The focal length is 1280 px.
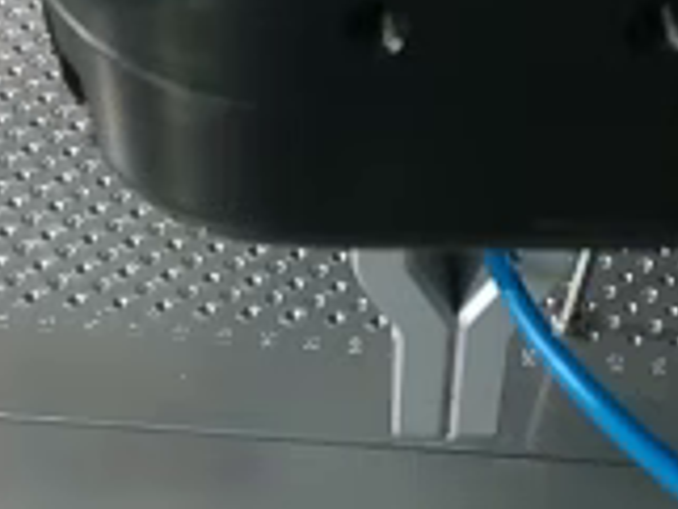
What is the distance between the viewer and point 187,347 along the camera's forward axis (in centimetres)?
57.2

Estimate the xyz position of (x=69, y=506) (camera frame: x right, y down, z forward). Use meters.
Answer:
(-0.108, 0.101, 0.509)

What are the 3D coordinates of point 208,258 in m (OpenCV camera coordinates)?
(-0.062, 0.002, 0.611)

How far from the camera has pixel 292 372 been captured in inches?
22.27

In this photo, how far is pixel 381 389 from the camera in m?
0.562

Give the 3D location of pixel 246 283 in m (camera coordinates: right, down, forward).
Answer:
(-0.044, 0.014, 0.601)

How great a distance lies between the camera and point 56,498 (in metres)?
0.512

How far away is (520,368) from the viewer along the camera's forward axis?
1.895ft

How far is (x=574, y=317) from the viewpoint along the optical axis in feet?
1.958

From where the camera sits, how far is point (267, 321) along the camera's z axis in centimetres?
58.6

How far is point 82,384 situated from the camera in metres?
0.553

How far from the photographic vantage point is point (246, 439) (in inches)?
21.19

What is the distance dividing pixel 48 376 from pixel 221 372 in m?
0.075
